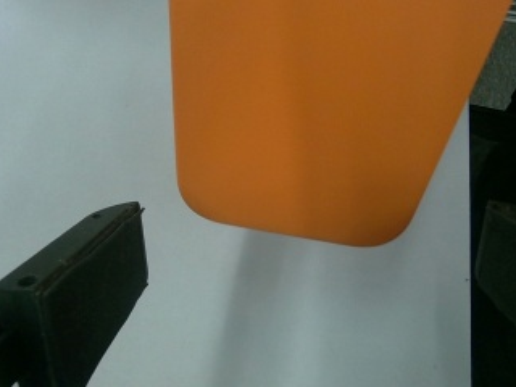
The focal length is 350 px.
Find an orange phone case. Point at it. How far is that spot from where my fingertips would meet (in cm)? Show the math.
Where the fingertips would meet: at (304, 216), depth ~ 11.4 cm
Orange phone case: at (324, 84), depth ~ 8.5 cm
Forward = object depth - fingertip depth = 8.5 - 11.4 = -2.9 cm
Right of the fingertips ~ 0.3 cm
Down from the fingertips ~ -3.4 cm
Straight-line distance = sqrt(forward**2 + right**2 + down**2) = sqrt((-2.9)**2 + 0.3**2 + (-3.4)**2) = 4.5 cm
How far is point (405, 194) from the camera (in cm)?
10.1
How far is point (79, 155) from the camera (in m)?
0.20
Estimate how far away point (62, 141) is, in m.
0.20
